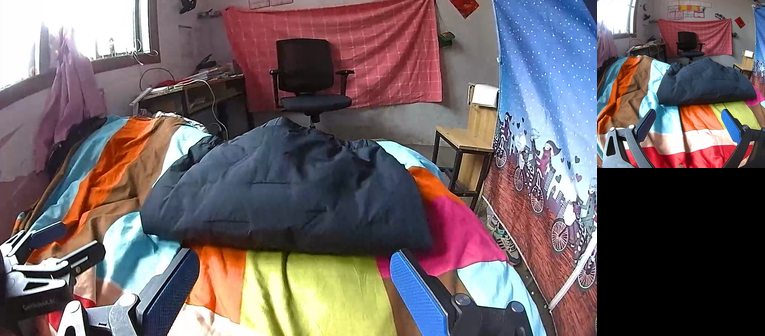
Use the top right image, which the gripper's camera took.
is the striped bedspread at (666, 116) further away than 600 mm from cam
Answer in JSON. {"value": false}
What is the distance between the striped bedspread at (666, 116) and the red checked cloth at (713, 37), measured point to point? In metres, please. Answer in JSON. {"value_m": 2.09}
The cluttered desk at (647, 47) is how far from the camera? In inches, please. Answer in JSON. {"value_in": 35}
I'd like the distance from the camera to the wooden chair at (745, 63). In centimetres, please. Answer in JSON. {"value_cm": 115}
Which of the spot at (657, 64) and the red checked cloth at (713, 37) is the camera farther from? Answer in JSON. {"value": "red checked cloth at (713, 37)"}
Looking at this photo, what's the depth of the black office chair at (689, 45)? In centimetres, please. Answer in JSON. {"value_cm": 166}
